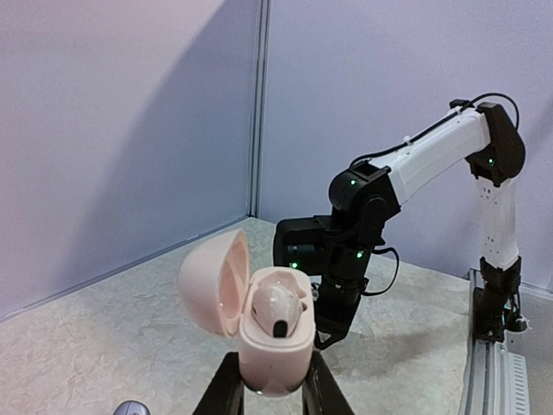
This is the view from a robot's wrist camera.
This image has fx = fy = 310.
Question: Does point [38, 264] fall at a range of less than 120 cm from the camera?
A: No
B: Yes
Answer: B

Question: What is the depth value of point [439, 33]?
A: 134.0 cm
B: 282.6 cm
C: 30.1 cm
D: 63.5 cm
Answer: D

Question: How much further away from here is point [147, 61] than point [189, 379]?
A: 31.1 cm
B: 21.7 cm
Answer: B

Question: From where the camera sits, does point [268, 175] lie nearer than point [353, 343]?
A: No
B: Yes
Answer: A

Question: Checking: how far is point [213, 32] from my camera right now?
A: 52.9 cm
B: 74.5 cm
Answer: B

